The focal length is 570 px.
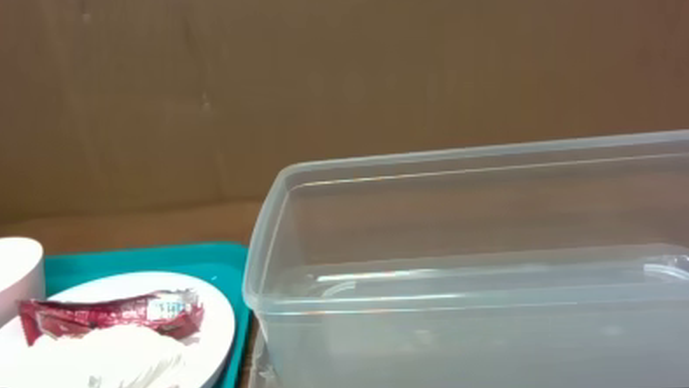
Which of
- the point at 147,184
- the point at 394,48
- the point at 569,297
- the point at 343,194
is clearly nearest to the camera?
the point at 569,297

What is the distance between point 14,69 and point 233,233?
0.295m

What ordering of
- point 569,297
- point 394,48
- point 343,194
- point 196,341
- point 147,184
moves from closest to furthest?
point 569,297 < point 196,341 < point 343,194 < point 394,48 < point 147,184

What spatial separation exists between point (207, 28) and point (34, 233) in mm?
308

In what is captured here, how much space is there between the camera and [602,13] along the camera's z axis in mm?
553

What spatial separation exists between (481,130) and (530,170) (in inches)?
7.30

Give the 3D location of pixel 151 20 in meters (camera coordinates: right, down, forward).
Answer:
(-0.193, -0.174, 0.556)

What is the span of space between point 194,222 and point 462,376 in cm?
37.3

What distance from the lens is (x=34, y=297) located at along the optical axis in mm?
434

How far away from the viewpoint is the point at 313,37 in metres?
0.563

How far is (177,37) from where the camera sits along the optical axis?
563mm

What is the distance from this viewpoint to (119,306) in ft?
1.367

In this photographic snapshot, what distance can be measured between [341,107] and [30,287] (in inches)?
13.36

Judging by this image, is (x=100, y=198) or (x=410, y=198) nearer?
(x=410, y=198)

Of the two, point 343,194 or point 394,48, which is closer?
point 343,194

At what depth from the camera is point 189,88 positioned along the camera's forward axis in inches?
23.06

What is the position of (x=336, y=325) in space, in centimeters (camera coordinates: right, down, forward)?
(-0.5, 6.8, 29.0)

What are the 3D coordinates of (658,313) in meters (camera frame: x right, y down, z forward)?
(0.154, 0.060, 0.292)

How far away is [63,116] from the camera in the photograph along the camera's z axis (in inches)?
23.60

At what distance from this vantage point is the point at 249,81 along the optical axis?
22.94 inches

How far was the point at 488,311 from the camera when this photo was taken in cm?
28.6

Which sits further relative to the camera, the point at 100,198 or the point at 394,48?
the point at 100,198

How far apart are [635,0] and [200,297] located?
0.470m
